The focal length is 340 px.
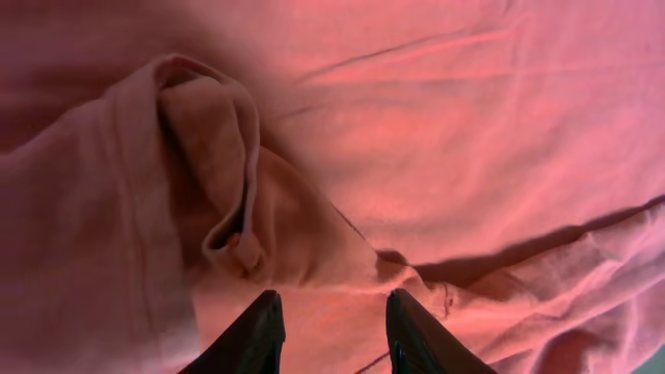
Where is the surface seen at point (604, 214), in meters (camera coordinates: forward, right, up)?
(0.210, 0.169, -0.017)

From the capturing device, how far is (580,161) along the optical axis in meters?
0.202

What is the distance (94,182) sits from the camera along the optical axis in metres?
0.102

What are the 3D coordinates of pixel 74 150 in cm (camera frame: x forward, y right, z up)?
(10.1, -7.9, 1.1)

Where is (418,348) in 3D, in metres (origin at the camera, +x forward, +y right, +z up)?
(0.066, 0.016, -0.032)

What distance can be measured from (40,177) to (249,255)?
0.217ft

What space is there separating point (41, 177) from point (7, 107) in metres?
0.025

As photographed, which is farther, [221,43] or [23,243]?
[221,43]

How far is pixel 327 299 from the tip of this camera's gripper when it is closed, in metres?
0.045

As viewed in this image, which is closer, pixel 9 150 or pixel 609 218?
pixel 9 150

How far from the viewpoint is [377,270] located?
140 mm

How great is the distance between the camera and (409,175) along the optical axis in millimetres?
156

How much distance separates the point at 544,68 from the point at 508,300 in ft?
0.434

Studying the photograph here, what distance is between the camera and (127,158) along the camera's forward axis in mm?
104

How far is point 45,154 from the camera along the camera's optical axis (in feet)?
0.326

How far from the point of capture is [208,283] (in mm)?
117

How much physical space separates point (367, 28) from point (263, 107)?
0.198 feet

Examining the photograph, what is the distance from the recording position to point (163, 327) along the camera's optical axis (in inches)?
4.21

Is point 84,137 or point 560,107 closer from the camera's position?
point 84,137

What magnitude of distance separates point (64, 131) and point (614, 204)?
28.6cm

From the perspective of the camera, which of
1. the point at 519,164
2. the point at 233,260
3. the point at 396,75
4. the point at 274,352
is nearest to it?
the point at 274,352

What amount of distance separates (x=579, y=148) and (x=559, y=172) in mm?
24

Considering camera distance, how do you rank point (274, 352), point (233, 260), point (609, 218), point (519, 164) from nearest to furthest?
point (274, 352) < point (233, 260) < point (519, 164) < point (609, 218)

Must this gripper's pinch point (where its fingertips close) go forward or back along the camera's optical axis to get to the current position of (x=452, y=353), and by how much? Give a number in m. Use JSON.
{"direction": "back", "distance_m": 0.036}

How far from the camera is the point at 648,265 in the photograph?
0.688ft

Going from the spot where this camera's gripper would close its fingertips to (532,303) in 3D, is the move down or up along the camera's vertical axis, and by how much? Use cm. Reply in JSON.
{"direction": "down", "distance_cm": 2.3}

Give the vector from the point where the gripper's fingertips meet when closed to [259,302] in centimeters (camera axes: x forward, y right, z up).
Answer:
(-1.4, -1.7, 0.6)
